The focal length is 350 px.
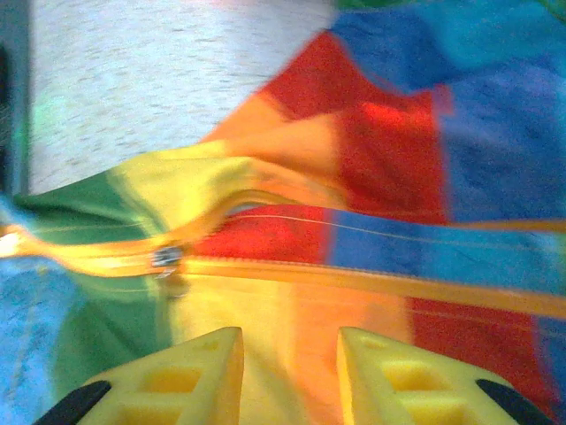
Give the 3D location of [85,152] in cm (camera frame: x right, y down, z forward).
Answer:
(-14.6, -4.6, 25.2)

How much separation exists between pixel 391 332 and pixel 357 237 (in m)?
0.045

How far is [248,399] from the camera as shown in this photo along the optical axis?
0.143 m

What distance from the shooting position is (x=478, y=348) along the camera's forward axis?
147mm

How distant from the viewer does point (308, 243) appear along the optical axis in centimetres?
16.3

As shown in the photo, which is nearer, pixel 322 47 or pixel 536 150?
pixel 536 150

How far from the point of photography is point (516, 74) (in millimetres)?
178

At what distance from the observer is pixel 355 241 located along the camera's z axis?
164 mm

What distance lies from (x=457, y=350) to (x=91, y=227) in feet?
0.561

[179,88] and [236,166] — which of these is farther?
[179,88]

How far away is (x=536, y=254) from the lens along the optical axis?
0.154 meters

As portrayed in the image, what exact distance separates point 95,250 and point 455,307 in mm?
164

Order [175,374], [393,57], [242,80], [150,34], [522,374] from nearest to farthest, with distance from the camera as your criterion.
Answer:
1. [175,374]
2. [522,374]
3. [393,57]
4. [242,80]
5. [150,34]

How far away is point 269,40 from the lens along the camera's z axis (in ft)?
0.865

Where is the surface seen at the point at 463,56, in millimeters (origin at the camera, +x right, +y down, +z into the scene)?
(103, -92, 197)

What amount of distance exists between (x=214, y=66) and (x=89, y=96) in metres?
0.105

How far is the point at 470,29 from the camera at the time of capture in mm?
203
